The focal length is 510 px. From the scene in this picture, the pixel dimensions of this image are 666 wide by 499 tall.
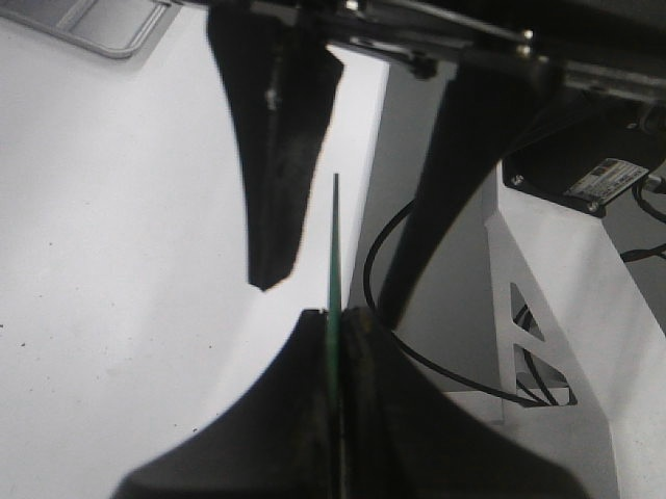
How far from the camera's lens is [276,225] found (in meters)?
0.136

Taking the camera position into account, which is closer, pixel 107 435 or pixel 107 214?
pixel 107 435

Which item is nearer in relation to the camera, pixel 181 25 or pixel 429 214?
pixel 429 214

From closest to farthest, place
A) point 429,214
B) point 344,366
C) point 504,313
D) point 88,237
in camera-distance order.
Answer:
point 344,366
point 429,214
point 88,237
point 504,313

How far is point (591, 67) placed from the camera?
0.116m

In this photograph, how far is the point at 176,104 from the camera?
0.350 metres

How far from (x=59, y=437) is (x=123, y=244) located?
0.101 meters

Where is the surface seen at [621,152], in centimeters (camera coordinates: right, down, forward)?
(20.9, -5.4, 37.3)

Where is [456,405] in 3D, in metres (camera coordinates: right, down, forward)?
(0.019, 0.027, 0.078)

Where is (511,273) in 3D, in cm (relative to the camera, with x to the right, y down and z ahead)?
(14.4, 3.9, 41.6)

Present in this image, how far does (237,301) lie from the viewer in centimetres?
28.9

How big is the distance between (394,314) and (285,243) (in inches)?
1.40

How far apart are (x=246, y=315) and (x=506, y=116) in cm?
20.8

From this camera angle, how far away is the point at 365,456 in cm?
8.2

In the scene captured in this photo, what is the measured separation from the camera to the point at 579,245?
1.374ft

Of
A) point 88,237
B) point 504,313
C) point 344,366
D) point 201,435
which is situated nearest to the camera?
point 201,435

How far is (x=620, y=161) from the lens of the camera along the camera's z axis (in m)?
0.381

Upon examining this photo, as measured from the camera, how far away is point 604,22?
11.6 cm

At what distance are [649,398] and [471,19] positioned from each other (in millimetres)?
385

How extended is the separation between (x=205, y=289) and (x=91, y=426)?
8.6 centimetres

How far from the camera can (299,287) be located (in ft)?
1.007

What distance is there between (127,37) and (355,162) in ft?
0.604

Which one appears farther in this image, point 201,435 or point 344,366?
point 344,366
